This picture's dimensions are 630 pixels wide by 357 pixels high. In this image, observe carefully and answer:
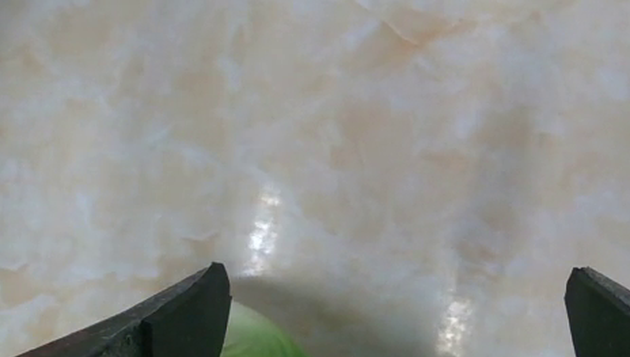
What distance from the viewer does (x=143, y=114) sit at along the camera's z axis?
15.90 inches

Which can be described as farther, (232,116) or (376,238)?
(232,116)

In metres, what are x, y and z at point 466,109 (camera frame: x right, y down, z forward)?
(0.085, -0.039, 0.321)

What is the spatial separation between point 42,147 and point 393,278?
0.857 feet

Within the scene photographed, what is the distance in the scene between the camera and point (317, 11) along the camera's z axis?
14.18 inches

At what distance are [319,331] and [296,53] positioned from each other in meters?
0.167

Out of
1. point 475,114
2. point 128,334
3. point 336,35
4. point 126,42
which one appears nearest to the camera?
point 128,334

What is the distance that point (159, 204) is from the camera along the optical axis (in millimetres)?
395

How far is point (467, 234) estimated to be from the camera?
0.316 meters

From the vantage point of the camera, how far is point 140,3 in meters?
0.410

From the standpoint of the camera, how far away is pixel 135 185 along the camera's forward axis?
0.403 meters

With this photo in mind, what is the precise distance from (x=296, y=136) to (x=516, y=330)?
0.557ft

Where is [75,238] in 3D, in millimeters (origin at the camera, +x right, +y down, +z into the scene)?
(-156, 40, 419)

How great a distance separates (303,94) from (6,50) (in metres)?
0.229

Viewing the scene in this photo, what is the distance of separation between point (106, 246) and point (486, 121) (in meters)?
0.259

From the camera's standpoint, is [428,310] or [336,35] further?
[336,35]

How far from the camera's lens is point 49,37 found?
0.438 meters

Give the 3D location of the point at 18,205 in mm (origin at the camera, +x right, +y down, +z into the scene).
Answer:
(-200, 19, 439)

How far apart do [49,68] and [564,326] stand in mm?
374

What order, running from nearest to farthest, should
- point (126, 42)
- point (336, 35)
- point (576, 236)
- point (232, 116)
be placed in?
point (576, 236)
point (336, 35)
point (232, 116)
point (126, 42)

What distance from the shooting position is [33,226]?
0.433 metres

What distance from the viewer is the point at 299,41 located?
0.363m
